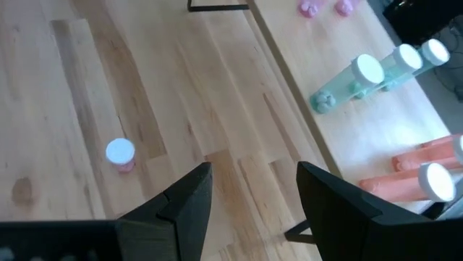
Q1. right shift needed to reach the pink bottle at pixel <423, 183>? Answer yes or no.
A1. Yes

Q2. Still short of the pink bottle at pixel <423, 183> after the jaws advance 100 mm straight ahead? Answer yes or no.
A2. No

